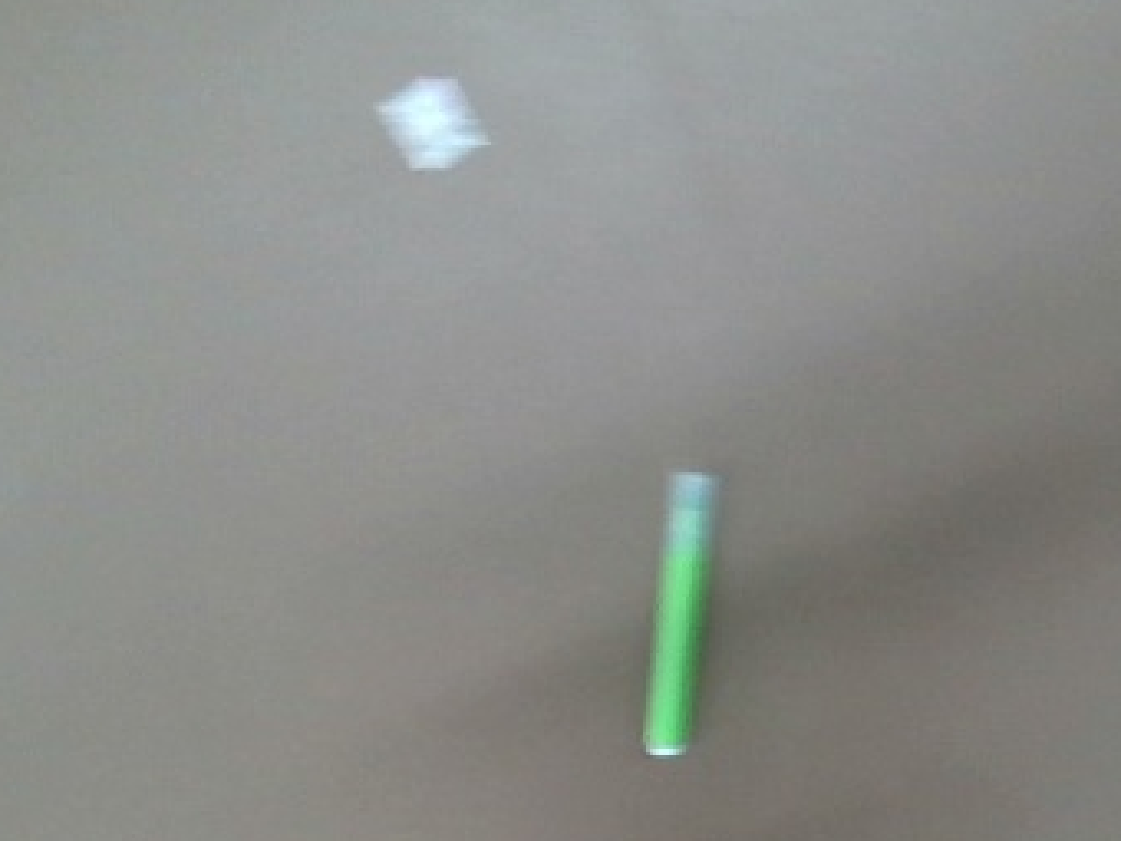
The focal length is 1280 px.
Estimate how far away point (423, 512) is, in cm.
54.8
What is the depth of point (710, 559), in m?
0.55
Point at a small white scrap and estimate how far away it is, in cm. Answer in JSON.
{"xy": [430, 123], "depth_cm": 49.6}
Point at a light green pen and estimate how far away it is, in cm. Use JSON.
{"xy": [694, 489], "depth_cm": 54.1}
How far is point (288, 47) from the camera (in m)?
0.49
